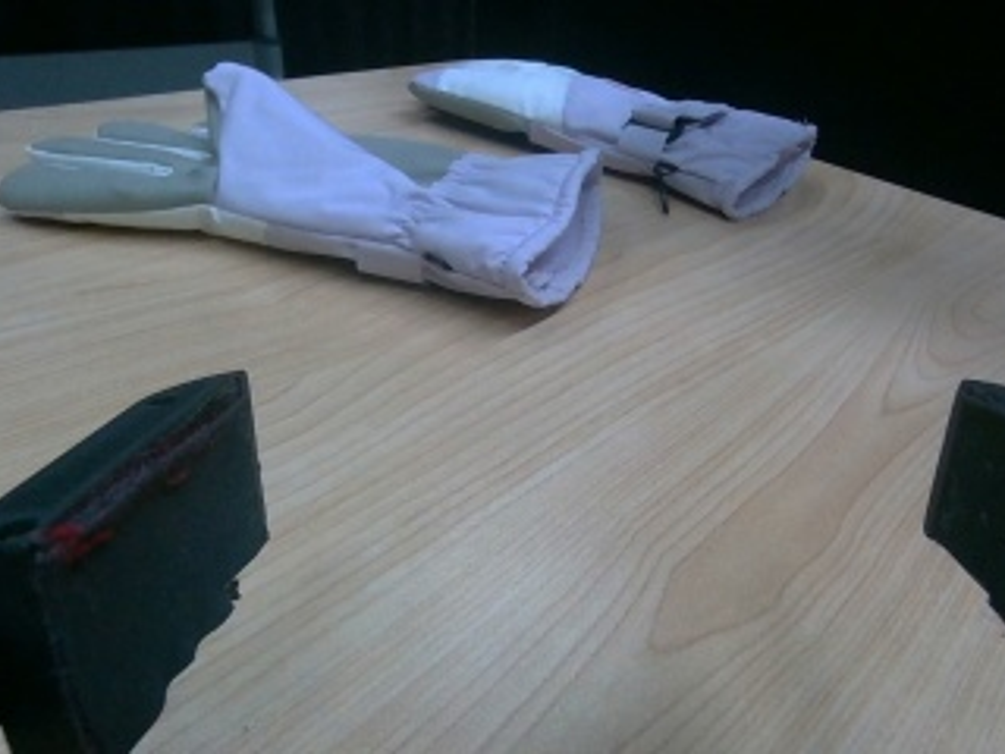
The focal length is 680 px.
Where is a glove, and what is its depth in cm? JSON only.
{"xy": [717, 152], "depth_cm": 34.7}
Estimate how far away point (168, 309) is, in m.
0.238
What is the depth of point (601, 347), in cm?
24.2
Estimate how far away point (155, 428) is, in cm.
7.2
